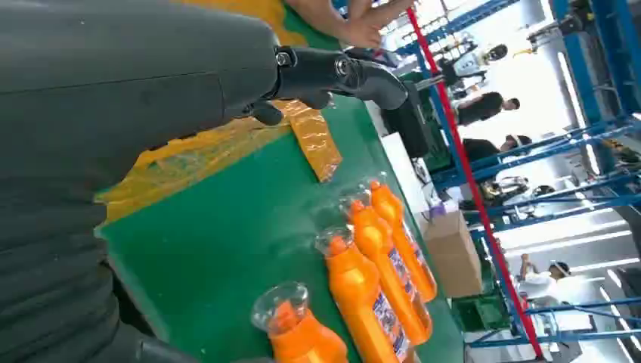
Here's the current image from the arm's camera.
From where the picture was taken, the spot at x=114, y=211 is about 0.250 m away.
